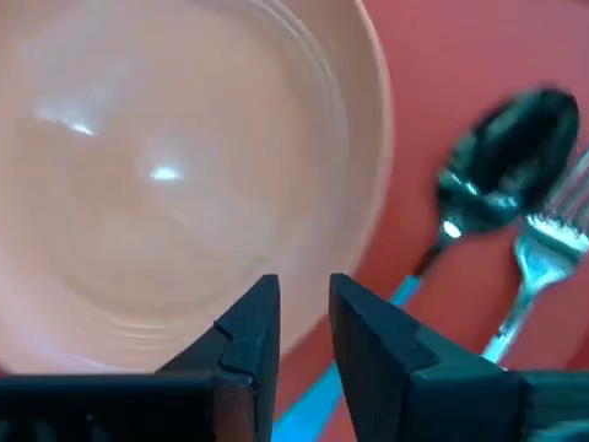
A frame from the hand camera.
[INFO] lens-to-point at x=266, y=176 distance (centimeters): 20.5
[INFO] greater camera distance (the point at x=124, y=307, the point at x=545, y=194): point at x=124, y=307
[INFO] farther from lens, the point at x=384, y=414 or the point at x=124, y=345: point at x=124, y=345
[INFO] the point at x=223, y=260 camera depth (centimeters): 20.4
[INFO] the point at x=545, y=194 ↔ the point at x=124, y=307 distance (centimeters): 20.7
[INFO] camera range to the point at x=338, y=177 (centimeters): 19.8
